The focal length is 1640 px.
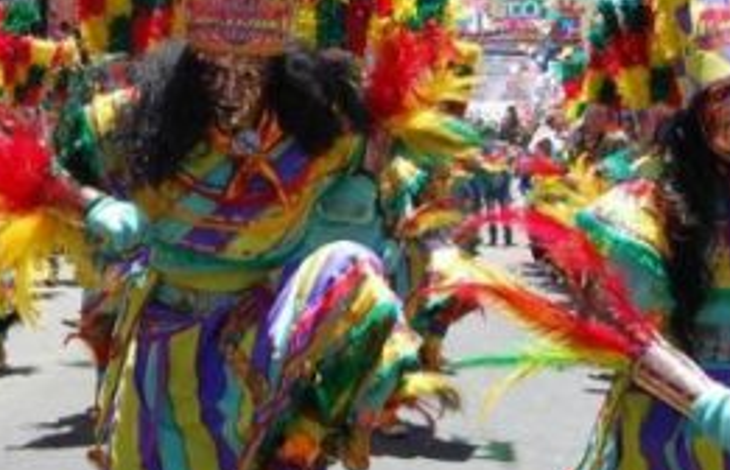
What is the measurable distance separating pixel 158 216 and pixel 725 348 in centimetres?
154

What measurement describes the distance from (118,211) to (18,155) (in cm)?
40

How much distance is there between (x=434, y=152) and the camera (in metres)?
6.22

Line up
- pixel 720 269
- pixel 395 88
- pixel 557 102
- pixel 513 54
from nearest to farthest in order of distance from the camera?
pixel 720 269
pixel 395 88
pixel 557 102
pixel 513 54

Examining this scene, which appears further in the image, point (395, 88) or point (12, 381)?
point (12, 381)

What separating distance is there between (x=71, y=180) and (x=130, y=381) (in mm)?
656

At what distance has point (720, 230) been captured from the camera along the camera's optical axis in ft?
12.9

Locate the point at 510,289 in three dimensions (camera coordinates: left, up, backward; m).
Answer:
(-0.32, -0.12, -3.71)

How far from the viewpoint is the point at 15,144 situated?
15.5ft

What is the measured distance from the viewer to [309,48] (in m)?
4.73

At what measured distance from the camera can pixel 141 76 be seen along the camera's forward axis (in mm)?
4656

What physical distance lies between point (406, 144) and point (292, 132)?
1.74 m

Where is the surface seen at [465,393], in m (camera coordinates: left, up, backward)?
(-0.67, -1.06, -11.21)

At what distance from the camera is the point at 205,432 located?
4350 mm

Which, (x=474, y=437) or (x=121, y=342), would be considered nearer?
(x=121, y=342)

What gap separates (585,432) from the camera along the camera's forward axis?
31.5 feet

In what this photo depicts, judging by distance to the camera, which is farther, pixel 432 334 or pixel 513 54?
pixel 513 54

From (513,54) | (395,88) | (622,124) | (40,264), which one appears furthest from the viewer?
(513,54)

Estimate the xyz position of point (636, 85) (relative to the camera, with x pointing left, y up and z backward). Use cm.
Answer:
(-116, 65, -720)

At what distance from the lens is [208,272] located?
4471 millimetres

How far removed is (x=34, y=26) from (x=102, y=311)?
9269 mm

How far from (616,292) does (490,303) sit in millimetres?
274

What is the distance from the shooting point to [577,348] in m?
3.67
